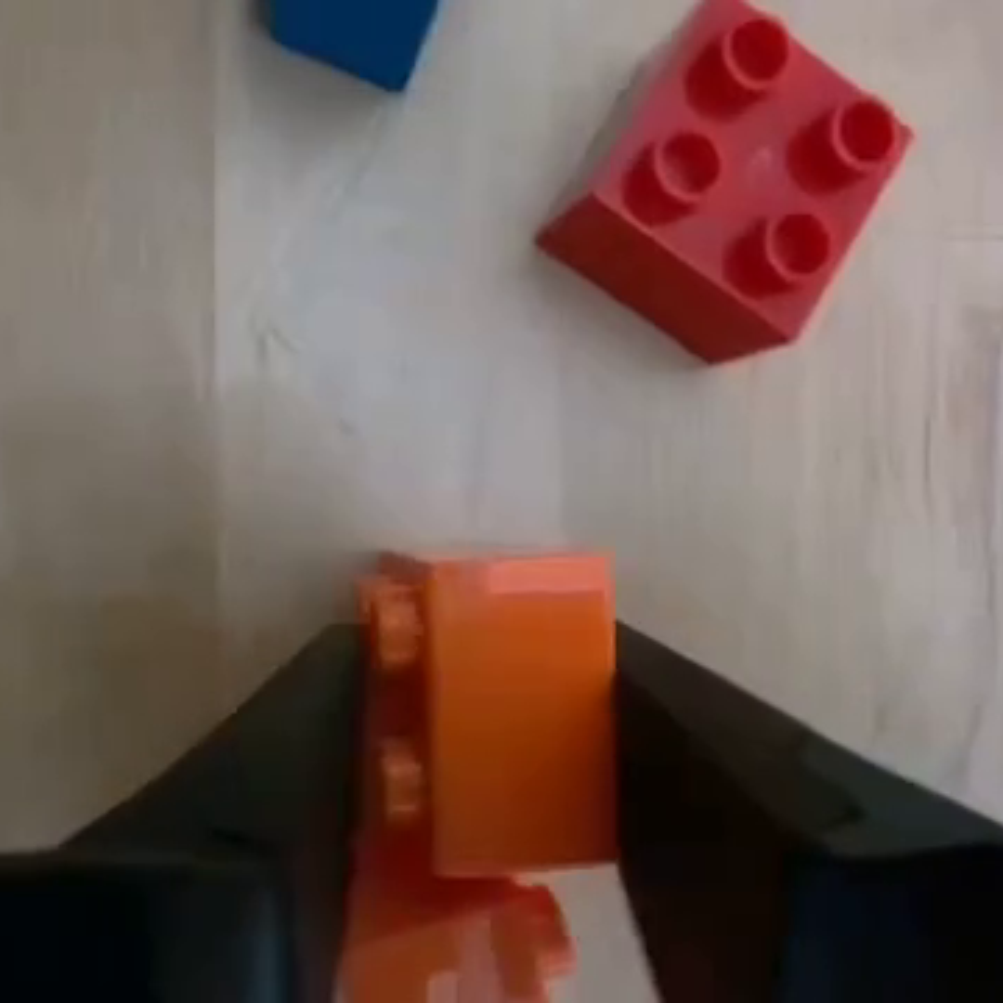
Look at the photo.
Is the orange block seen at (486, 625)'s width bigger than 0.4 inches? (Y/N) Y
Using depth, how far is the orange block seen at (486, 625) from the red block seen at (709, 224), in inches? Round it. 2 inches
